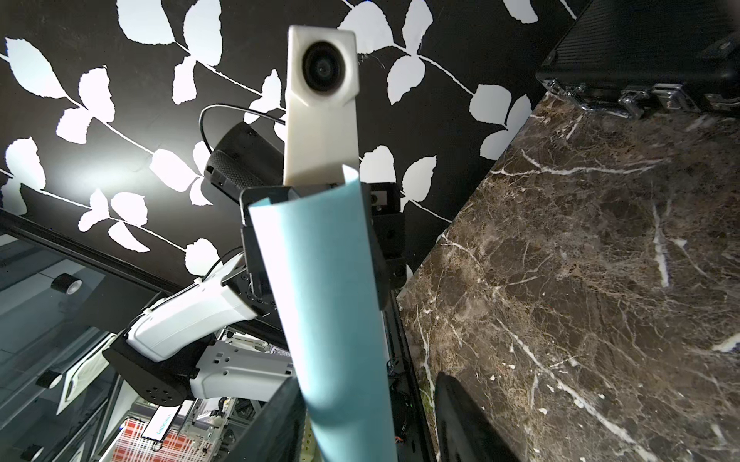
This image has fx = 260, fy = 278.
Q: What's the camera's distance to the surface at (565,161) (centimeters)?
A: About 38.5 centimeters.
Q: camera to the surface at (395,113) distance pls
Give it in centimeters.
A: About 55.1 centimeters.
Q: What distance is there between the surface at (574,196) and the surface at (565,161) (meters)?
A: About 0.069 meters.
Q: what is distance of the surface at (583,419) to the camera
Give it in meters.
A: About 0.238 meters.
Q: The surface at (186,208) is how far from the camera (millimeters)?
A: About 604 millimeters.
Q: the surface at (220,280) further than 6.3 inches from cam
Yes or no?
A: Yes.
